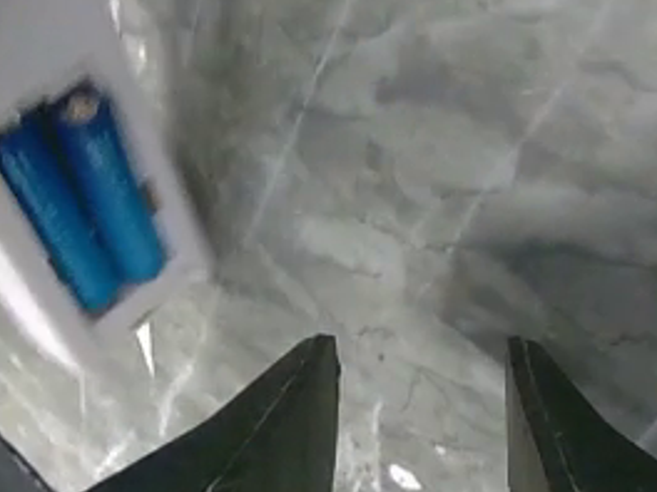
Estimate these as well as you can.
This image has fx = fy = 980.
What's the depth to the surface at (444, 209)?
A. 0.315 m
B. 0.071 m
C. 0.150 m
C.
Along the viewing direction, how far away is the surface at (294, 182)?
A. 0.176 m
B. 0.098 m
A.
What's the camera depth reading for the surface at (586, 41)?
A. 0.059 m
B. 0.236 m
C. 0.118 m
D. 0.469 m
C.
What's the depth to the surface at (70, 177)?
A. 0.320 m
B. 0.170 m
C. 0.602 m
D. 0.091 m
B.
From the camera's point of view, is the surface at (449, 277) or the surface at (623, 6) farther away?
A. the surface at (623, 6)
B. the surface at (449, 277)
B.
